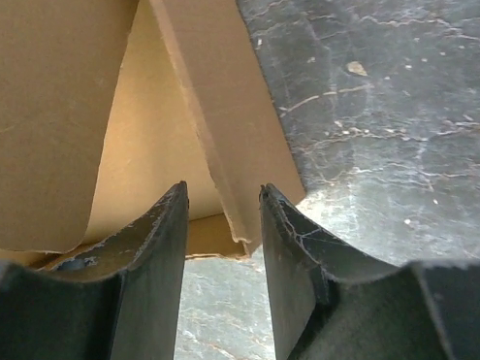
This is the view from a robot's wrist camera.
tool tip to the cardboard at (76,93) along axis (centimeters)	3.7
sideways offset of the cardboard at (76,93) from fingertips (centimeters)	left 6.1
